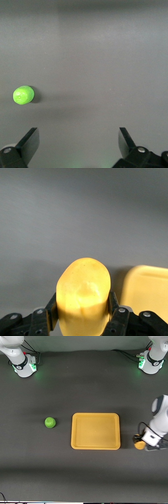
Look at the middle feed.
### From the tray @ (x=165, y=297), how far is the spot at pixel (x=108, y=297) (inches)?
8

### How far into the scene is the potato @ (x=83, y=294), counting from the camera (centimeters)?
13

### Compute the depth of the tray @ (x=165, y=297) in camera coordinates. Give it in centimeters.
28

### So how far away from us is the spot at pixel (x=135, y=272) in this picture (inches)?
10

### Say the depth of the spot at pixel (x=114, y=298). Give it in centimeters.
14

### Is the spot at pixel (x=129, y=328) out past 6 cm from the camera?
Yep

